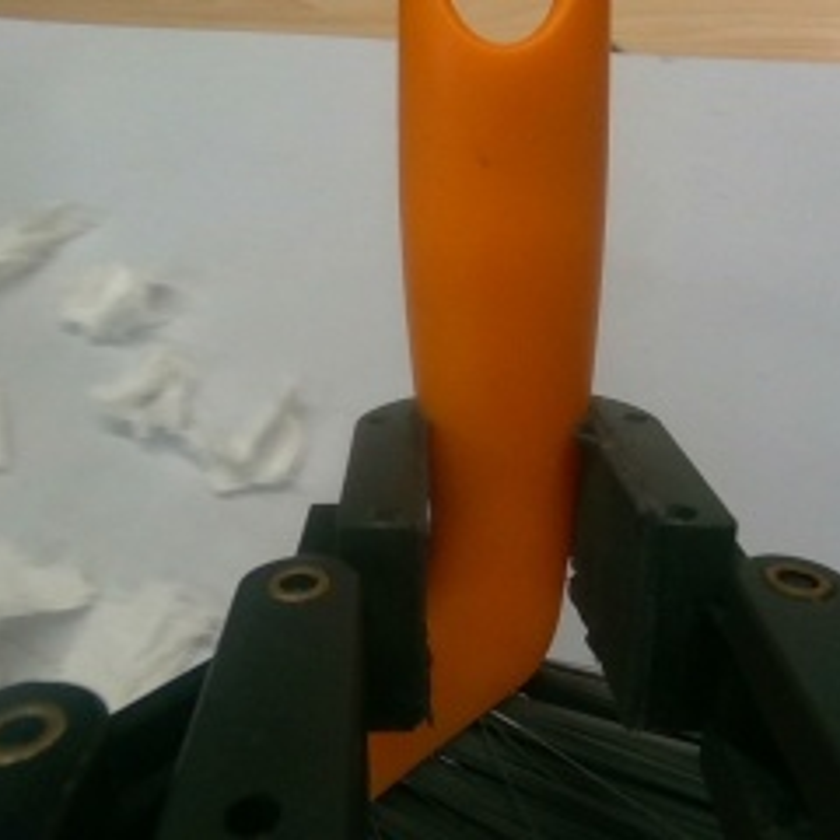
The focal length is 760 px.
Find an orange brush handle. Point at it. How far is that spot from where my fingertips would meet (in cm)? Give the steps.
Where the fingertips would meet: pixel (492, 463), depth ≈ 11.2 cm
Orange brush handle: pixel (502, 106), depth ≈ 7.9 cm
Ahead = object depth − fingertip depth = 7.9 − 11.2 = -3.3 cm
Right of the fingertips ≈ -0.2 cm
Down from the fingertips ≈ -3.9 cm
Total distance = √(ahead² + right² + down²) = √((-3.3)² + (-0.2)² + (-3.9)²) = 5.1 cm
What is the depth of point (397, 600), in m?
0.076
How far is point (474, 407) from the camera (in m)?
0.093
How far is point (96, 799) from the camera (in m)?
0.056
